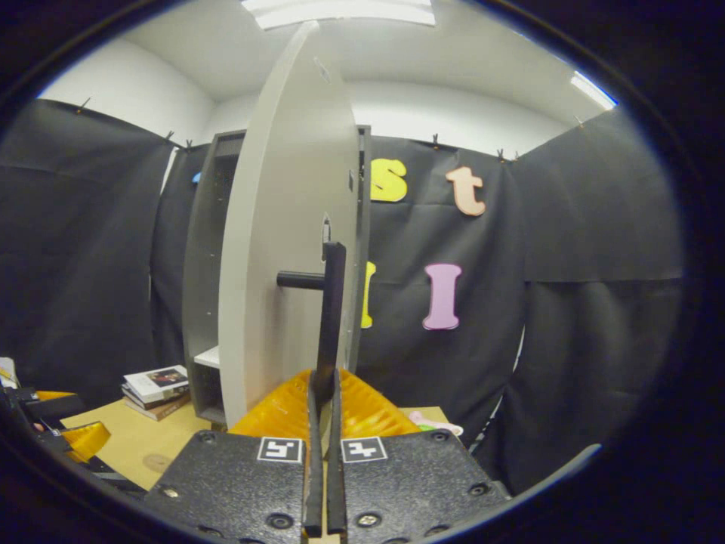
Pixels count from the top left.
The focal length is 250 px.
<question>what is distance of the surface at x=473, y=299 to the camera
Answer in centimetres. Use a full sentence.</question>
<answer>Measured from the camera, the surface at x=473, y=299 is 87 cm away.</answer>
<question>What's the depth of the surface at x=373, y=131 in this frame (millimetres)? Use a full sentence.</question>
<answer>The estimated depth of the surface at x=373, y=131 from the camera is 996 mm.</answer>
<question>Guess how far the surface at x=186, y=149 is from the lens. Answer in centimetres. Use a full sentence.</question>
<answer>Relative to the camera, the surface at x=186, y=149 sits at a depth of 76 cm.</answer>
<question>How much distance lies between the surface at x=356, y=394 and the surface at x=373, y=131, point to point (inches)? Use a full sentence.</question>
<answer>A string stretched from the surface at x=356, y=394 to the surface at x=373, y=131 would measure 48 in.</answer>
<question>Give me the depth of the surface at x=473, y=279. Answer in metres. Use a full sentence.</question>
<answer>Relative to the camera, the surface at x=473, y=279 sits at a depth of 0.87 m.</answer>
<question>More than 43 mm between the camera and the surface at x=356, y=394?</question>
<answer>yep</answer>
